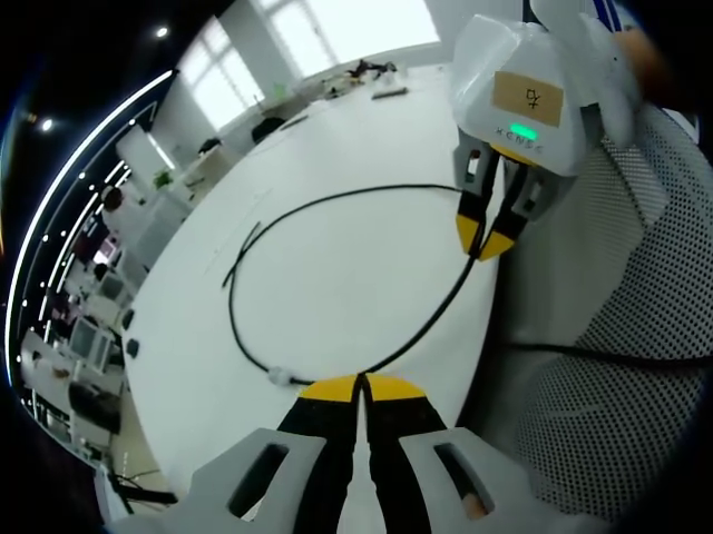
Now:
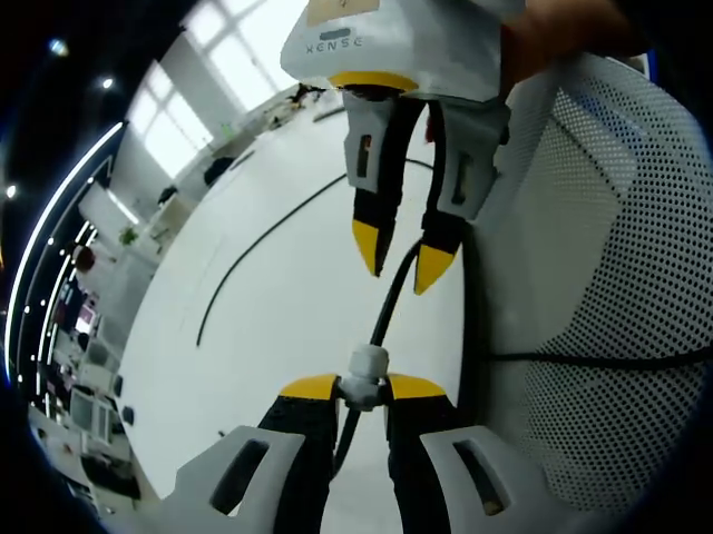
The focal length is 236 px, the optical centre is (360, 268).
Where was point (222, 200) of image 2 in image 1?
[266, 160]
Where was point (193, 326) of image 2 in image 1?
[220, 271]
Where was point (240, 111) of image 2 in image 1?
[296, 76]
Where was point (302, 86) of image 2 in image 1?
[362, 62]
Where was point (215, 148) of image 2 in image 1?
[265, 108]
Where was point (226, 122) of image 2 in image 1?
[280, 85]
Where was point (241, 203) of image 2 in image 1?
[288, 163]
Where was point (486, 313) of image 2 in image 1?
[510, 306]
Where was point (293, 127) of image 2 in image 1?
[350, 100]
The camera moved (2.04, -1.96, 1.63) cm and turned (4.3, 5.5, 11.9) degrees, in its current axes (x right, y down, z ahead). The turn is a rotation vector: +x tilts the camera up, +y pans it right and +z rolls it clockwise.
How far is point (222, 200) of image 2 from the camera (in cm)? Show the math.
Same point in image 1: (266, 160)
Lens distortion: too large to triangulate
Depth by eye ≈ 79.3 cm
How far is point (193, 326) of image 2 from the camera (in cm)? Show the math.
Same point in image 1: (220, 271)
Lens distortion: too large to triangulate
Depth by eye ≈ 40.1 cm
